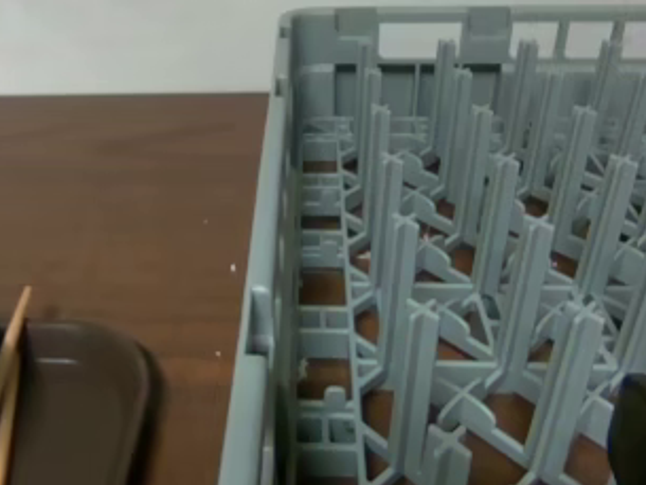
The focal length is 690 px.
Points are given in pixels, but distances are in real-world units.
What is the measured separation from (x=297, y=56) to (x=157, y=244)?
0.176m

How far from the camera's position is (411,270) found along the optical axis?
284mm

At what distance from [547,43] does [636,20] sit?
0.195 ft

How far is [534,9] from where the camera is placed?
1.572 ft

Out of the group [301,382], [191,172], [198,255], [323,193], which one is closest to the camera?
[301,382]

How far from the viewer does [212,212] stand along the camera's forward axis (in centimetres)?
44.7

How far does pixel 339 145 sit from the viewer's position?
1.618ft

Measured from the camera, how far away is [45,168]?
1.607 feet

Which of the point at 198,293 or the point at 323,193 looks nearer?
the point at 198,293

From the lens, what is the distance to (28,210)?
444mm

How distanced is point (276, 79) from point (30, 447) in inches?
8.71

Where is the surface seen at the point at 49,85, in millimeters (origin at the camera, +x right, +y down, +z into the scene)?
(-249, -142, 596)

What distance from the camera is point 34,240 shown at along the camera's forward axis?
1.368 feet

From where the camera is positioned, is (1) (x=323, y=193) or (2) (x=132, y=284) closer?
(2) (x=132, y=284)

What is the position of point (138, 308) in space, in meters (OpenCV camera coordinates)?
(-0.101, 0.035, 0.370)

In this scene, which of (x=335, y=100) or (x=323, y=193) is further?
(x=335, y=100)

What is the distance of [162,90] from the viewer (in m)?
0.603

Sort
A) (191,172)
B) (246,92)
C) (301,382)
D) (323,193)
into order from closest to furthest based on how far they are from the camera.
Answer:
(301,382) → (323,193) → (191,172) → (246,92)

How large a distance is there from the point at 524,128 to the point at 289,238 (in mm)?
247

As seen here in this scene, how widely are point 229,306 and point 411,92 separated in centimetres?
23.9

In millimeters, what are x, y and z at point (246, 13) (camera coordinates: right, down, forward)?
(-65, -194, 566)

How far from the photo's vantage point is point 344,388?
31.2cm

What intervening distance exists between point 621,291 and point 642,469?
0.928ft
